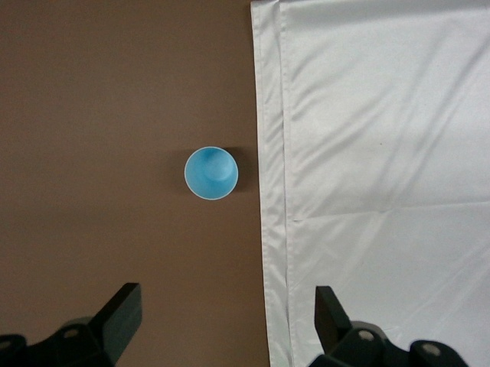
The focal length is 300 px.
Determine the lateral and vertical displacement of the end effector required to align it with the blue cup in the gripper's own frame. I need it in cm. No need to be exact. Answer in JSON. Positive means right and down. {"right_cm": -5, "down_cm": -6}
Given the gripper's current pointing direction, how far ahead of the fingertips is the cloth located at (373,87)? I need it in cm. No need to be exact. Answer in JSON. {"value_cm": 32}
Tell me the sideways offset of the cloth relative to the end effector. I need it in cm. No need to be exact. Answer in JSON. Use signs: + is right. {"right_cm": 21}
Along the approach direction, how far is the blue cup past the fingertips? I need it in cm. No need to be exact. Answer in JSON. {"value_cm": 35}
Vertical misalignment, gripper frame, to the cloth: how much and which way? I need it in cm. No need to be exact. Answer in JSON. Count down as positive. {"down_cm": -19}
